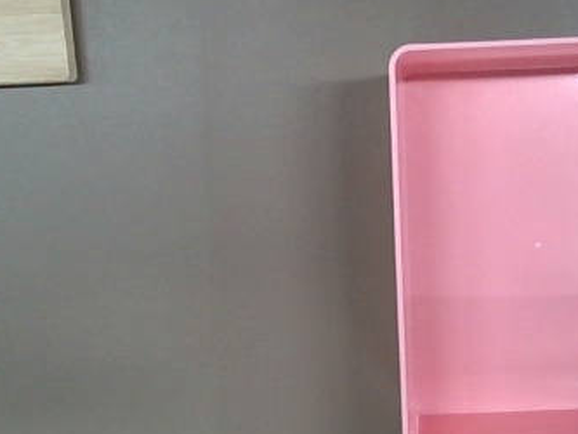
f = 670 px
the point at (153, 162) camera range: 590 mm
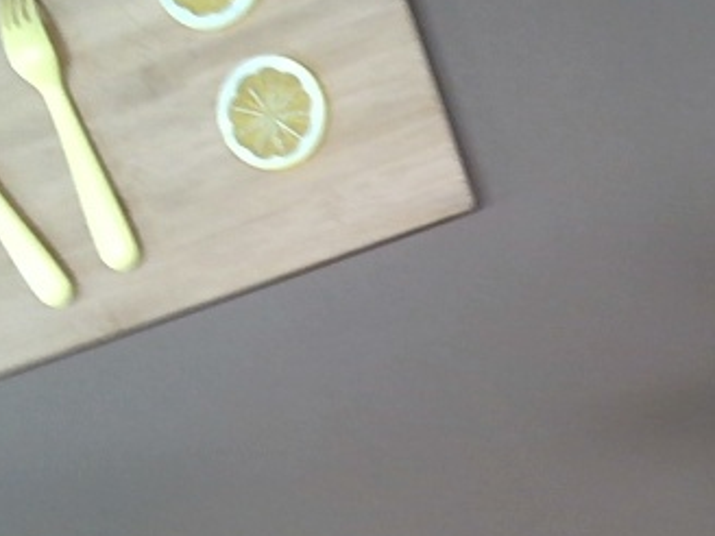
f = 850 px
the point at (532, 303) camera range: 461 mm
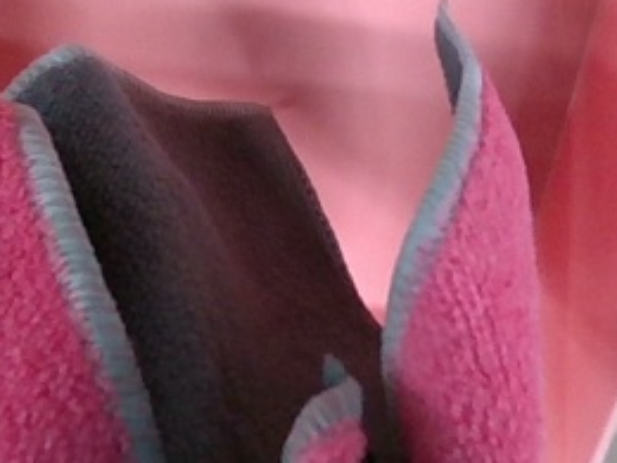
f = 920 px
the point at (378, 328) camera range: 234 mm
